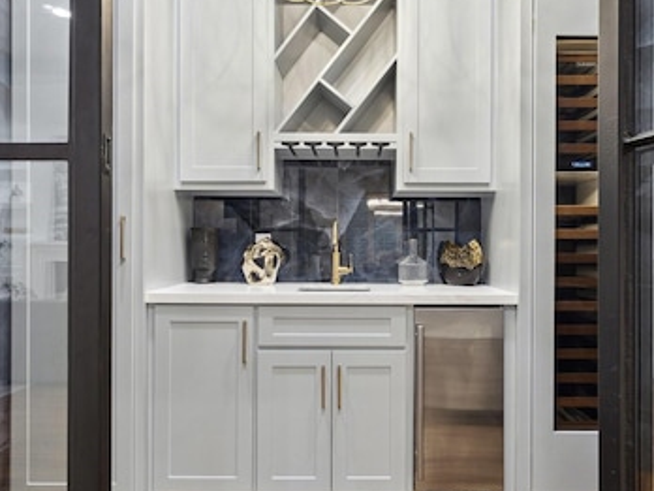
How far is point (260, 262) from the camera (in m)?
3.27
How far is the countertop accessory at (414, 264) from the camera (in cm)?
326.6
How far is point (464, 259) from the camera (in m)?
3.19
